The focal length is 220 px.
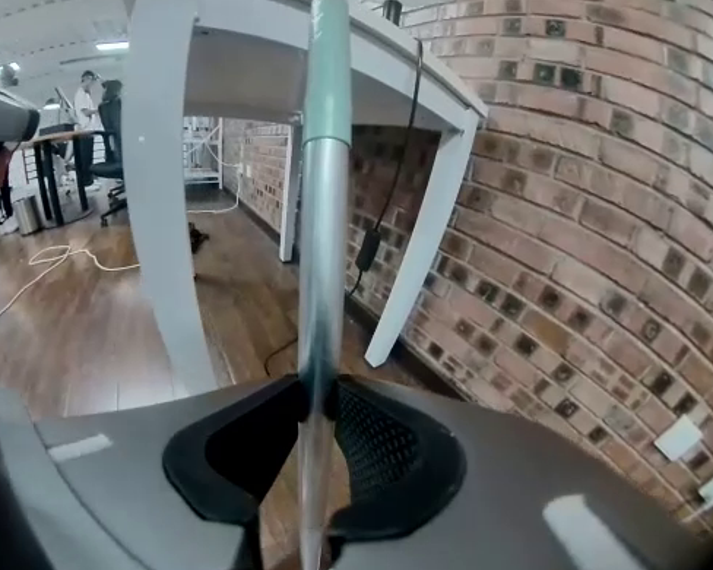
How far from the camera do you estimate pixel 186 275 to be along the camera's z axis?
183 millimetres

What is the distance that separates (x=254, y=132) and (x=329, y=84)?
1715mm

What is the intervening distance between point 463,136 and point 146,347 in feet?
3.328

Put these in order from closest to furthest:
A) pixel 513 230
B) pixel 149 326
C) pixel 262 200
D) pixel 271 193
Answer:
pixel 513 230 → pixel 149 326 → pixel 271 193 → pixel 262 200

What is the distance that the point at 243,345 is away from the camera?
25.37 inches

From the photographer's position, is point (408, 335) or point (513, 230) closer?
point (513, 230)

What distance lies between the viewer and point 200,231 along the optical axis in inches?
48.11

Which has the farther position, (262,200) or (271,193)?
(262,200)

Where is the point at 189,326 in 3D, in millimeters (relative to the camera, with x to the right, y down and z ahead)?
(-194, 53, 213)

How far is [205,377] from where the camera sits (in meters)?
0.268

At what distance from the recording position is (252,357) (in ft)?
2.031

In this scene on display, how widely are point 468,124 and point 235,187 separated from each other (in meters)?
2.097

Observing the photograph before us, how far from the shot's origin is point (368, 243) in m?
0.298

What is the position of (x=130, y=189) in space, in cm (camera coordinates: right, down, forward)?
(-18.7, -8.0, 11.6)

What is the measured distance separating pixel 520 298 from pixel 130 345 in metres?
1.088

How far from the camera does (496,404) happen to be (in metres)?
0.520

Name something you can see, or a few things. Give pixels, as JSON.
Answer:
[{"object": "broom handle", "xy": [323, 192]}, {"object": "white table", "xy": [227, 3]}]

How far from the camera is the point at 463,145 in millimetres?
385
